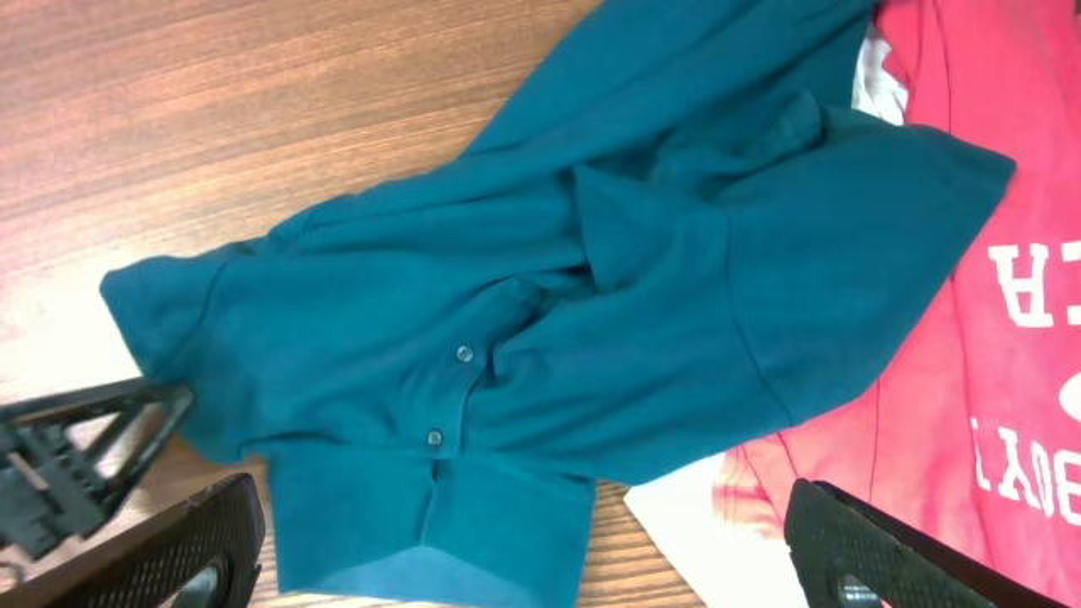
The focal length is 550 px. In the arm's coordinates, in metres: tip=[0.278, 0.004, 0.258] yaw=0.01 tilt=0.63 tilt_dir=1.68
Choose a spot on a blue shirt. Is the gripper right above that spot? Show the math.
Blue shirt: at (524, 326)
Where the gripper would land: (563, 439)
Error right in the picture ≈ -0.025 m
Error up in the picture ≈ 0.071 m
Picture right, in the arm's axes = (cos(yaw), sin(yaw)) = (cos(0.01), sin(0.01)) = (1.000, 0.010)
Picture up, in the arm's axes = (-sin(yaw), cos(yaw)) = (-0.010, 1.000)
Move = error right × picture right + error up × picture up = -0.025 × (1.000, 0.010) + 0.071 × (-0.010, 1.000) = (-0.026, 0.071) m
Goal = tip + move = (0.278, 0.004) + (-0.026, 0.071) = (0.252, 0.075) m
Distance to move = √((-0.026)² + 0.071²) = 0.076 m
Lined up (within 0.02 m)? 0.076 ≥ 0.02, so no
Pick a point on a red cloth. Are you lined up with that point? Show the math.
Red cloth: at (951, 446)
Where the gripper would land: (563, 439)
Error right in the picture ≈ 0.231 m
Error up in the picture ≈ -0.001 m
Picture right, in the arm's axes = (cos(yaw), sin(yaw)) = (cos(0.01), sin(0.01)) = (1.000, 0.010)
Picture up, in the arm's axes = (-sin(yaw), cos(yaw)) = (-0.010, 1.000)
Move = error right × picture right + error up × picture up = 0.231 × (1.000, 0.010) + (-0.001) × (-0.010, 1.000) = (0.231, 0.001) m
Goal = tip + move = (0.278, 0.004) + (0.231, 0.001) = (0.509, 0.005) m
Distance to move = √(0.231² + 0.001²) = 0.231 m
Lined up (within 0.02 m)? 0.231 ≥ 0.02, so no
